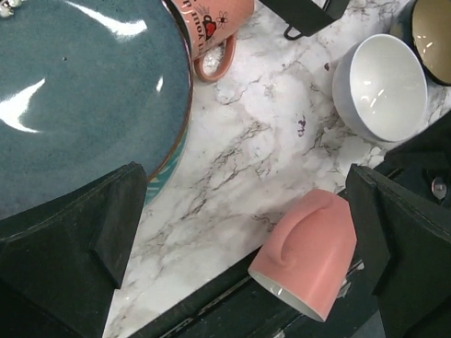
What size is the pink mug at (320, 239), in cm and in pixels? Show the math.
Actual size ≈ 11.7 cm
Edge pixels: (282, 301), (345, 201)
Apparent size = √((345 − 282)² + (301 − 201)²) = 118 px
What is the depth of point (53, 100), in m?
0.266
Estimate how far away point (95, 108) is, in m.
0.279
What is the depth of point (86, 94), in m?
0.277
